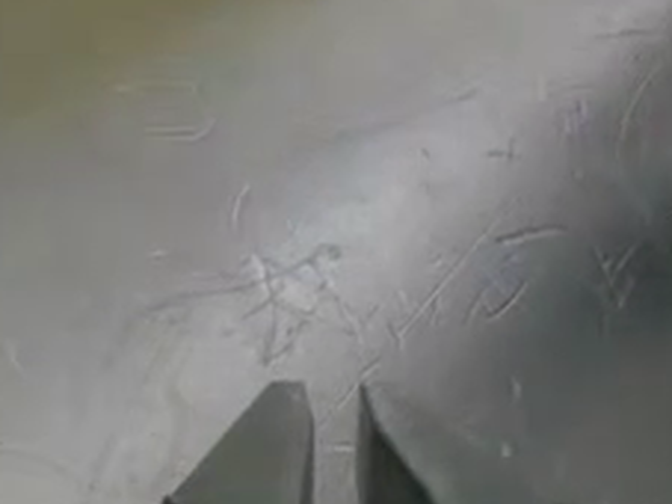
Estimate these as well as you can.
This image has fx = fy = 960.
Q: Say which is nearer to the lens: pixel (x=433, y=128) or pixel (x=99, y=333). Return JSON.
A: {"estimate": "pixel (x=99, y=333)"}
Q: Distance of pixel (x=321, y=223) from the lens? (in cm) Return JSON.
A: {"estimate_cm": 21.9}
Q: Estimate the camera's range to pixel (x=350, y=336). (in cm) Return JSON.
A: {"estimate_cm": 20.8}
